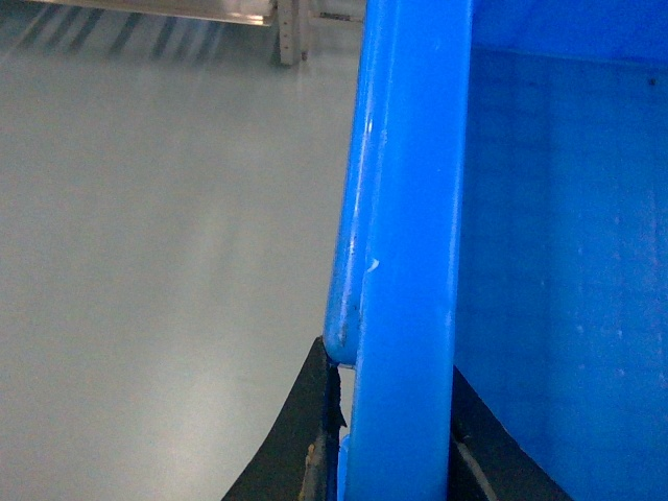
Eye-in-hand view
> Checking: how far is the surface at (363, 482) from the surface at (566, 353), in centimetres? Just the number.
19.4
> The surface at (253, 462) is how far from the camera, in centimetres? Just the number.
6.6
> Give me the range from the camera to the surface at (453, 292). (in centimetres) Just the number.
6.6
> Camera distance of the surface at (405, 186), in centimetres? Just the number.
7.0
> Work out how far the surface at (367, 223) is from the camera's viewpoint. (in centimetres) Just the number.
6.9
